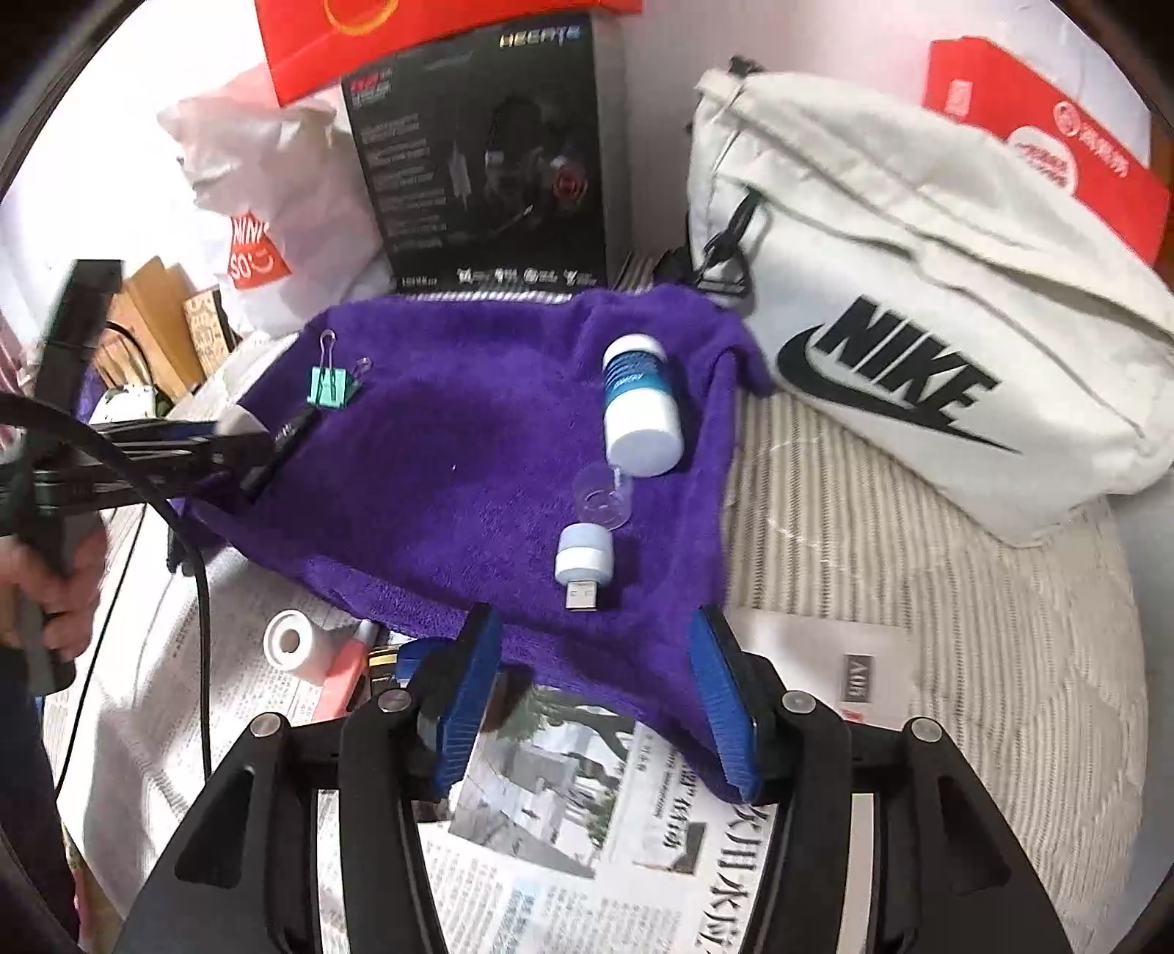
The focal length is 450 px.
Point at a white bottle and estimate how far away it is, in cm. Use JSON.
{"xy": [642, 422], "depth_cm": 20.2}
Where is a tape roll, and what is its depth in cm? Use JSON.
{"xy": [299, 647], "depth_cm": 15.6}
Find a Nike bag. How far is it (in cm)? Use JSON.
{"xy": [935, 296], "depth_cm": 15.1}
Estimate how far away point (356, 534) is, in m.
0.217
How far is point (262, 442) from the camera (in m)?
0.193
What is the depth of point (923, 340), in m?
0.161
